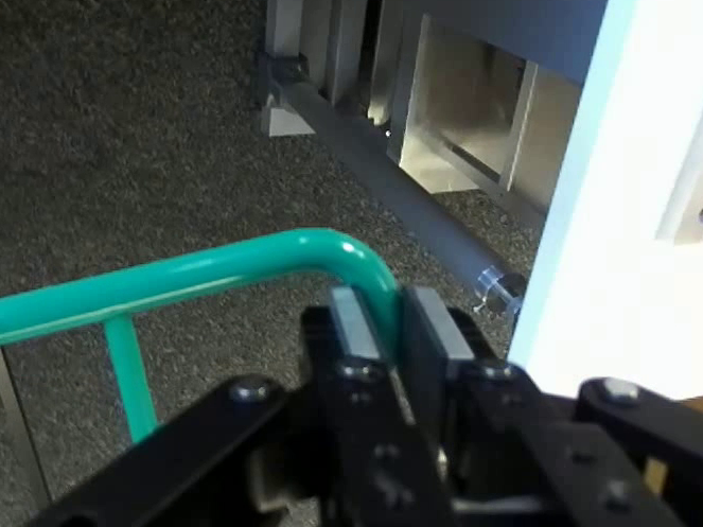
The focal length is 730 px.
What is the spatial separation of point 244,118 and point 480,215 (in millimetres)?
567

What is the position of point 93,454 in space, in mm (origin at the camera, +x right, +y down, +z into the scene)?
(-526, 391, 1431)

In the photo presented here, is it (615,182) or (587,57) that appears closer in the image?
(615,182)

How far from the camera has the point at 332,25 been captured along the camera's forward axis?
109.4 cm

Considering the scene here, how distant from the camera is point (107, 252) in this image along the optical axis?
3.978 ft

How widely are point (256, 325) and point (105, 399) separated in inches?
12.97

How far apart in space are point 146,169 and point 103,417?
0.539m

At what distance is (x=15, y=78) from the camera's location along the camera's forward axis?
1004 millimetres

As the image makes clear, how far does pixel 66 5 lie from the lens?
3.232ft

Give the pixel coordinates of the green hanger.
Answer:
(49, 309)

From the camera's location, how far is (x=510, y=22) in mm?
634

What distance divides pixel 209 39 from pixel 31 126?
0.306 m

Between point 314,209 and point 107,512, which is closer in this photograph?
point 107,512

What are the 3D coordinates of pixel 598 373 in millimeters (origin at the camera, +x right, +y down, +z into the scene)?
(192, 87, 615)

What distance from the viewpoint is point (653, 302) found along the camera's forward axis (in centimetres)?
59.2

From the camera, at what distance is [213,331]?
1391 mm

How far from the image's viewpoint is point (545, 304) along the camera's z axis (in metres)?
0.555

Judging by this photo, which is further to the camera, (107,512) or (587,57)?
(587,57)
